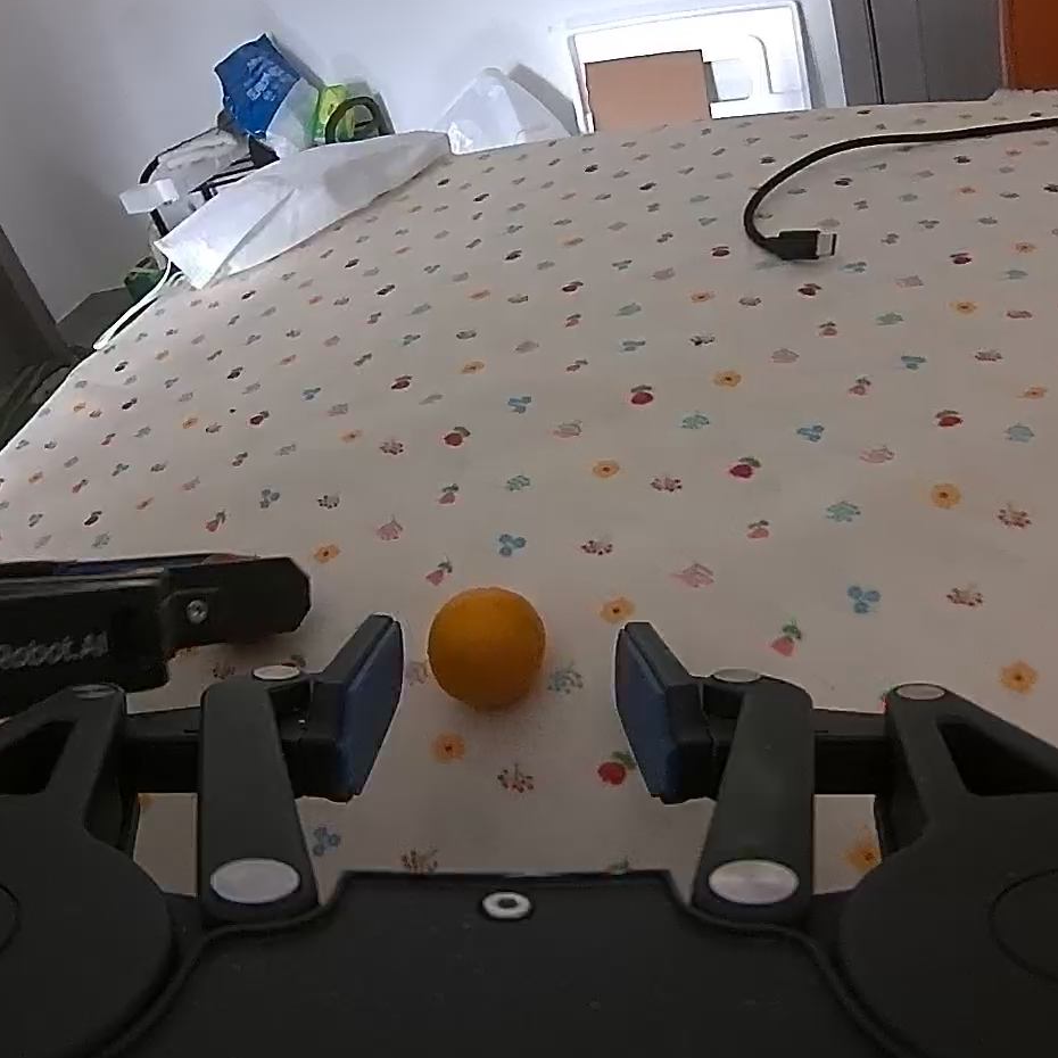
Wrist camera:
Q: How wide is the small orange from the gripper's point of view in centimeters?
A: 2.4 centimeters
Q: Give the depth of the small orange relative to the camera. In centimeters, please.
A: 16.7 centimeters
